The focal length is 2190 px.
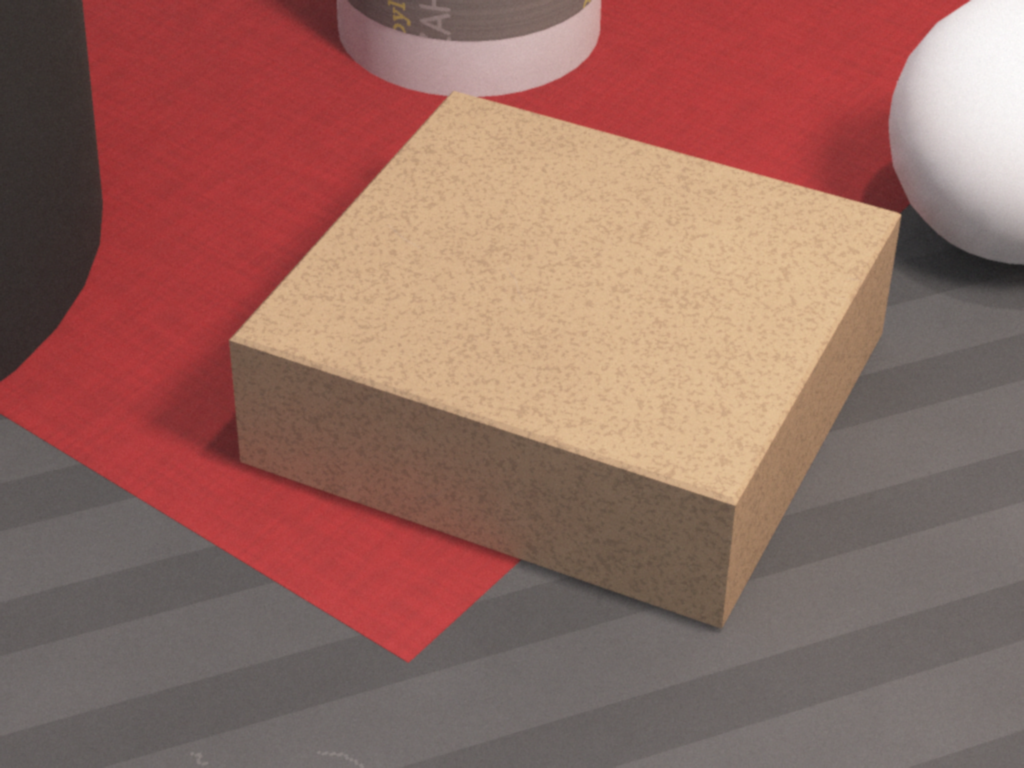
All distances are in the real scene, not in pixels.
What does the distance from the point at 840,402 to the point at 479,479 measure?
0.08m

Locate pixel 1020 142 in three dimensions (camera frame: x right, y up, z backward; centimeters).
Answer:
(9.9, 4.7, -42.4)

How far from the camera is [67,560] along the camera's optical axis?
15.49 inches

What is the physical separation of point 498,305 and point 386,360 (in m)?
0.03

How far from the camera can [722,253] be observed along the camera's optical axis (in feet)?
1.35

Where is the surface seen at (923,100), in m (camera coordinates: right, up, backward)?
(0.082, 0.057, -0.437)

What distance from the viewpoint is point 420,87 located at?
1.668 feet

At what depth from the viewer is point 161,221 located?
470mm

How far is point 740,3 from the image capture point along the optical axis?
541 mm

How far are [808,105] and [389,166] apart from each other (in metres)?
0.12

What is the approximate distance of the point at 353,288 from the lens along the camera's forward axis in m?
0.40

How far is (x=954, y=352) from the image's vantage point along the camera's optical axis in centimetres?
44.1

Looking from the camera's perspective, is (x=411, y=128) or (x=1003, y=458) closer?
(x=1003, y=458)

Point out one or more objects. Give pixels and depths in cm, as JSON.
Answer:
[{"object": "box", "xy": [570, 350], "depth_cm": 39.0}]

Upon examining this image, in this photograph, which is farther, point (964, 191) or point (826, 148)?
point (826, 148)

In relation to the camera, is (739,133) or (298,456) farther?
(739,133)

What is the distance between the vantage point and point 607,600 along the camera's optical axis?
38.8cm

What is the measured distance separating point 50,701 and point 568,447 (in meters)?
0.10
